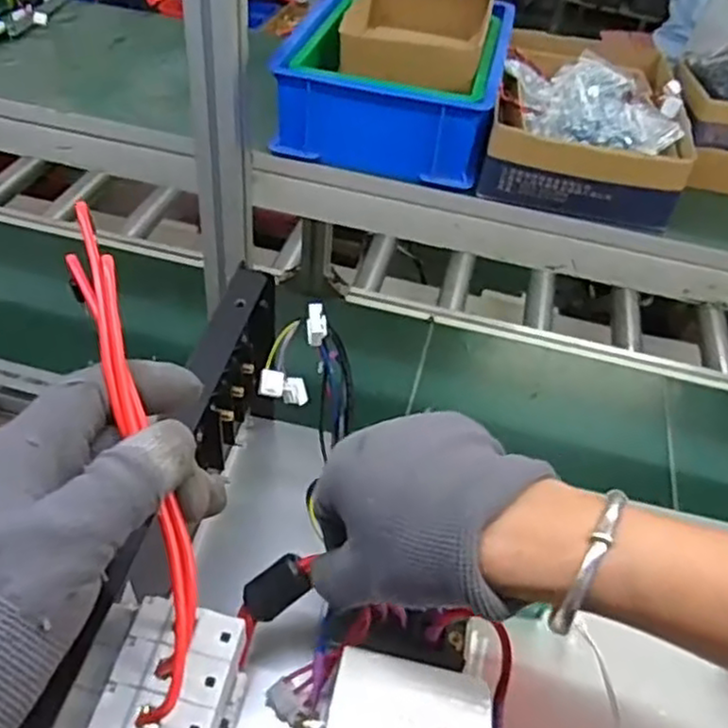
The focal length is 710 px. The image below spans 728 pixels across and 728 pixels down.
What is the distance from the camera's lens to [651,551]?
265 millimetres

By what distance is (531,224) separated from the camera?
0.64m

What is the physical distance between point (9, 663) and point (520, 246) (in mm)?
551

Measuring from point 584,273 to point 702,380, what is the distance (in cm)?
56.7

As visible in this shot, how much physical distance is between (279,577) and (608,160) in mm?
438

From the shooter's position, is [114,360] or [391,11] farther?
[391,11]

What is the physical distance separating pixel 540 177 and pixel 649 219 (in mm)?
105

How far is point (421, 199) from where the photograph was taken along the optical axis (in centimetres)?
65.7

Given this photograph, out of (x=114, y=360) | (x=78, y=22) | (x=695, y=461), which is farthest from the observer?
(x=695, y=461)

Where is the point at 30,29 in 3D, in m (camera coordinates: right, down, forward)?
(-0.396, -0.397, 0.827)

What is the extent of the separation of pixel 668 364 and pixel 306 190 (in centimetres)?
71.1

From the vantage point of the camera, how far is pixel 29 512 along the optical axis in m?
0.23

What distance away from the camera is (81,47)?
2.653ft

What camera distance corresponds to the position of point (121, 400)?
27.4cm

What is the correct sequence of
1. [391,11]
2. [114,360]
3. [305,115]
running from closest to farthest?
[114,360]
[305,115]
[391,11]

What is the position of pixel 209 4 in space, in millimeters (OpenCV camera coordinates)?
(-122, -283, 551)

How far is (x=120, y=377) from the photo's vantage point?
0.28 m

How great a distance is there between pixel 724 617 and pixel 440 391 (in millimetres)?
772

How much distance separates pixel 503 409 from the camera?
1.04 metres

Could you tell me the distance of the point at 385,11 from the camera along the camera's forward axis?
77.2 centimetres

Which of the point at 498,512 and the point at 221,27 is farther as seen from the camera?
the point at 221,27

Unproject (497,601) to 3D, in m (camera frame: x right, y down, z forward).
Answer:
(0.051, 0.090, 0.273)
